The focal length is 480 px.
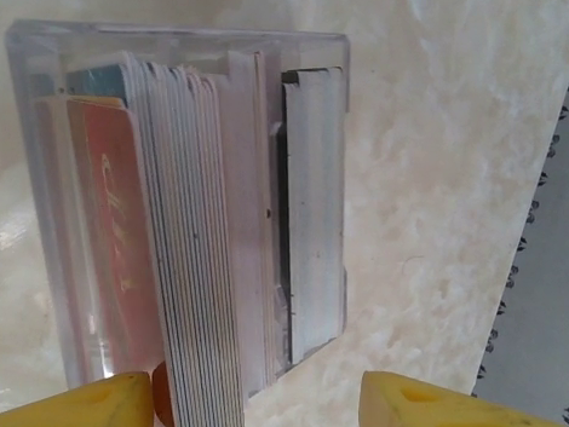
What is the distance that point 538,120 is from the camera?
334 mm

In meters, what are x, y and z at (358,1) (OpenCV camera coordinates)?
(0.032, -0.093, 0.210)

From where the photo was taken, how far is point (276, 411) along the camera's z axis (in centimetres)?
23.0

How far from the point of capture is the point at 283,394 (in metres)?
0.23

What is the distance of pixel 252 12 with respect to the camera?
0.581 feet

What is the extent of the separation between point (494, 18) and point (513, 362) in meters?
0.28

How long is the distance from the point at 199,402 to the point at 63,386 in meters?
0.10

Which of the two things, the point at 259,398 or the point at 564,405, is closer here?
the point at 259,398

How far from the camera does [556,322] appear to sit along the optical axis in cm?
39.2

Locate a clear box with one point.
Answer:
[315, 52]

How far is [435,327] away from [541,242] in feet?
0.55

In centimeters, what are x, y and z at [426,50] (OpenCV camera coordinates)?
(7.2, -8.3, 24.5)

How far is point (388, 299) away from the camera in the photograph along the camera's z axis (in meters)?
0.27

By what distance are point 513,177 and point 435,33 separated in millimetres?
132

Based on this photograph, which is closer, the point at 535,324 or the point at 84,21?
the point at 84,21

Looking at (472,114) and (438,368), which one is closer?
(472,114)

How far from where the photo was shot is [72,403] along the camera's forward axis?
0.07 meters

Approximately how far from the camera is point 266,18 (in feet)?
0.59
